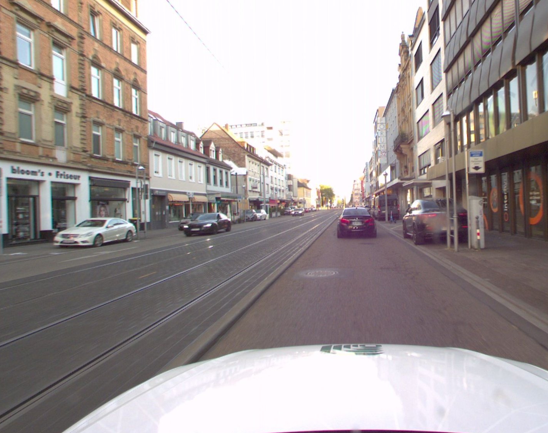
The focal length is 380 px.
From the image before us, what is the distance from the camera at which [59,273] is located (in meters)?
10.7

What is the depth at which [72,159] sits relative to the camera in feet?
81.3

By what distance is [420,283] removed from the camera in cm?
697

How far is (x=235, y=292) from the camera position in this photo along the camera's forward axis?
679cm

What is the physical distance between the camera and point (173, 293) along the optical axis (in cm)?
715

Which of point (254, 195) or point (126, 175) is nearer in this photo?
point (126, 175)

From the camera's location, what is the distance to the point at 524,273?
23.4ft

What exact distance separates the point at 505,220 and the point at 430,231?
5.05m

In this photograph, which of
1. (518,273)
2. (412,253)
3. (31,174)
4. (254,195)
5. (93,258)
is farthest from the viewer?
(254,195)

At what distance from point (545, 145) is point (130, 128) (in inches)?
1128

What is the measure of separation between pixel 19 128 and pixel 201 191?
23.1 meters

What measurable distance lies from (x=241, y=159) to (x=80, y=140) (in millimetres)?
38392

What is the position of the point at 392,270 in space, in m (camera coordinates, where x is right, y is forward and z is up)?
(2.85, 8.56, -1.27)

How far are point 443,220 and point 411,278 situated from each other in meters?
5.69

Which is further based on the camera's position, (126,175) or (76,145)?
(126,175)

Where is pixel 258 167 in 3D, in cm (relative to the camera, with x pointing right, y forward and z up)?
(-217, 7026, 881)

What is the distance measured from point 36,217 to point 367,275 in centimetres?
2059

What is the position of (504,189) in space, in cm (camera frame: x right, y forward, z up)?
(999, 1460, 115)

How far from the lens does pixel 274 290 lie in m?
7.03

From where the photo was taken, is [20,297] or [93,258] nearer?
[20,297]

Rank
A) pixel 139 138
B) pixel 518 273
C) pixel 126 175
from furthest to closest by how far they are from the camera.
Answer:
pixel 139 138 > pixel 126 175 > pixel 518 273

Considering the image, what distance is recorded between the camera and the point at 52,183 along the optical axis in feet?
77.8

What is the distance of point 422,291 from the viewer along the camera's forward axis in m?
6.39
